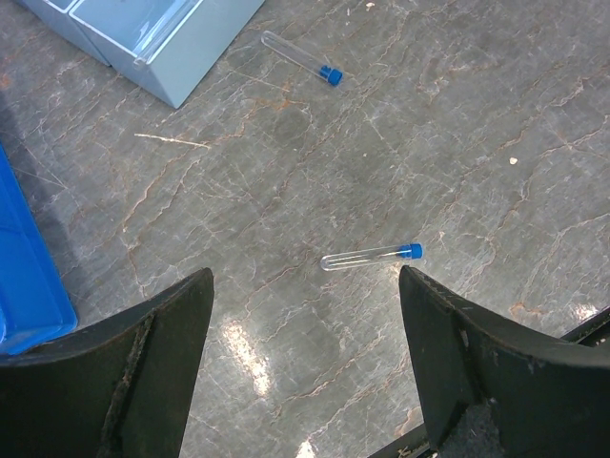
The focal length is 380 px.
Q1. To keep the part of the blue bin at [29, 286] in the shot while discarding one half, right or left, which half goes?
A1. Right.

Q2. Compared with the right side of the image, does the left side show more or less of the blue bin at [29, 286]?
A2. More.

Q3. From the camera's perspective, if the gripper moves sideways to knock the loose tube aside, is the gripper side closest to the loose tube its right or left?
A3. Right.

